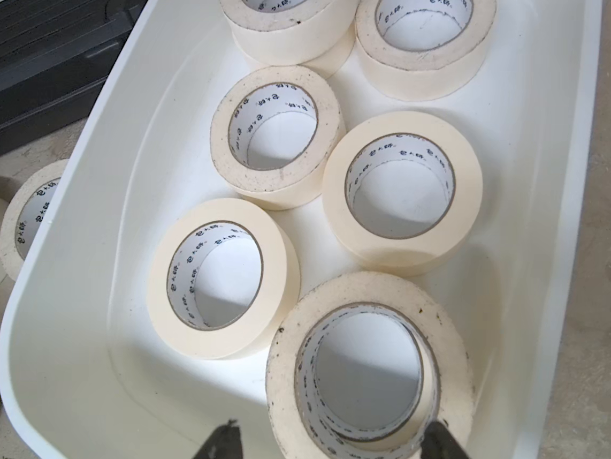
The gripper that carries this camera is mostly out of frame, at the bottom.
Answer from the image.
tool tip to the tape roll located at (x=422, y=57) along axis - 26.0 centimetres
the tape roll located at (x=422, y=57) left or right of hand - right
